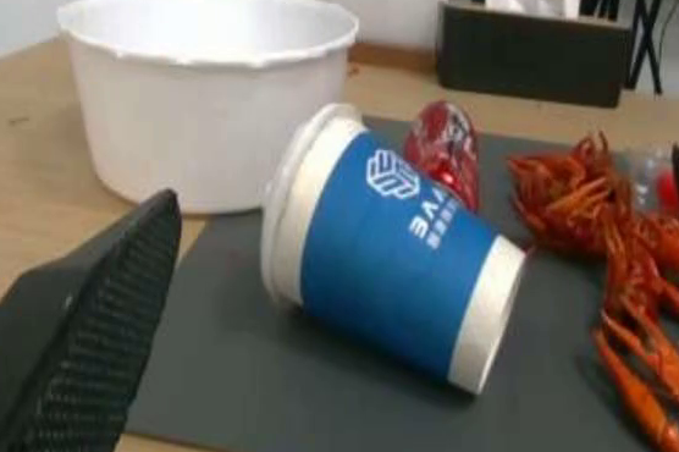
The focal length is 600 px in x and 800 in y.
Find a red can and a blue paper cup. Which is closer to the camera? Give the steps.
Red can: at (441, 147), depth ≈ 37.2 cm
Blue paper cup: at (368, 244), depth ≈ 28.0 cm
Comparison: 28.0 < 37.2
Closer: blue paper cup
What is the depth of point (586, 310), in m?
0.356
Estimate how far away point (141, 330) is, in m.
0.098
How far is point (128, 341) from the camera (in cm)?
9.5
